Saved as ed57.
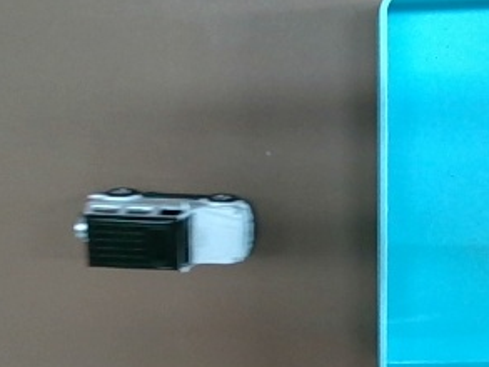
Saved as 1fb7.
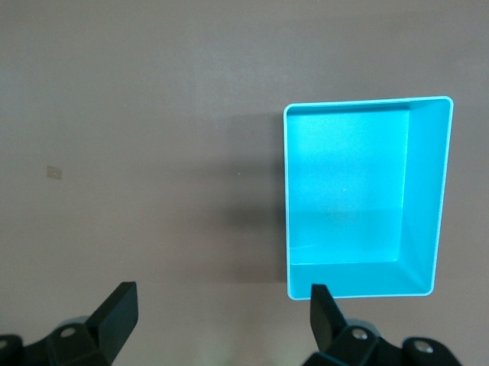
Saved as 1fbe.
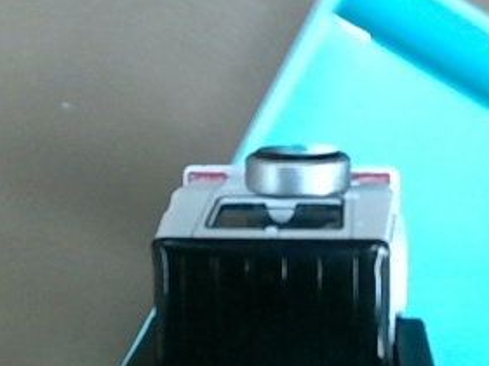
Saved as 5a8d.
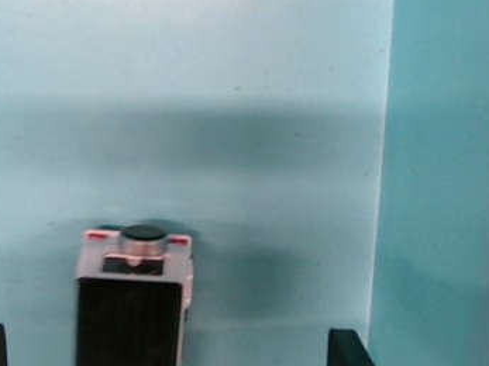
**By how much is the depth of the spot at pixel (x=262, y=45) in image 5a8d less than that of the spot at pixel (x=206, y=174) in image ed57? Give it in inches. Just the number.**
10.4

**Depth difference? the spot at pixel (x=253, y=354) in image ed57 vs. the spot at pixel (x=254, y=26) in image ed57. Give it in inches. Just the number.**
2.9

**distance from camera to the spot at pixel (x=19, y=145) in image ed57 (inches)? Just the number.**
20.5

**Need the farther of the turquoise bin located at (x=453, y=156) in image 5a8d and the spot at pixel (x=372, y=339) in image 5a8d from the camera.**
spot at pixel (x=372, y=339) in image 5a8d

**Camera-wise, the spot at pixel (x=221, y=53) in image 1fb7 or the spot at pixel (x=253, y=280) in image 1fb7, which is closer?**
spot at pixel (x=221, y=53) in image 1fb7

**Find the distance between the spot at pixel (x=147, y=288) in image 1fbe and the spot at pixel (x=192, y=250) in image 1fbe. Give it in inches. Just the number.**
9.3

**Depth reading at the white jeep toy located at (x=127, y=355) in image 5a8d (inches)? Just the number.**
8.8

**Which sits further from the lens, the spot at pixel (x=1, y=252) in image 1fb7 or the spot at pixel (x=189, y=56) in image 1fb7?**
spot at pixel (x=1, y=252) in image 1fb7

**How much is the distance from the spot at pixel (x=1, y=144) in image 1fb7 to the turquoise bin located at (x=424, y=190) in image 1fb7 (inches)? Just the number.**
30.0

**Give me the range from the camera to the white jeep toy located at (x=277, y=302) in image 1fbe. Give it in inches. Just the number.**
5.0

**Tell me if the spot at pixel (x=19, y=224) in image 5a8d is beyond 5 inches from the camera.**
yep

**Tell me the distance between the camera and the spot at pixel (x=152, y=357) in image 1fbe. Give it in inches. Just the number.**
5.6

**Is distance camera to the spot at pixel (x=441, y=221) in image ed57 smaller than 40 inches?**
yep

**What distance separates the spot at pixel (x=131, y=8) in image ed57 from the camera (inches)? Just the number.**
19.1

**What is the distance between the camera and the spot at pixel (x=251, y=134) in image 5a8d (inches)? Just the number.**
10.2

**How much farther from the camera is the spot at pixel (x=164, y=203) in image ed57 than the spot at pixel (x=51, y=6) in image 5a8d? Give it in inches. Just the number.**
10.4

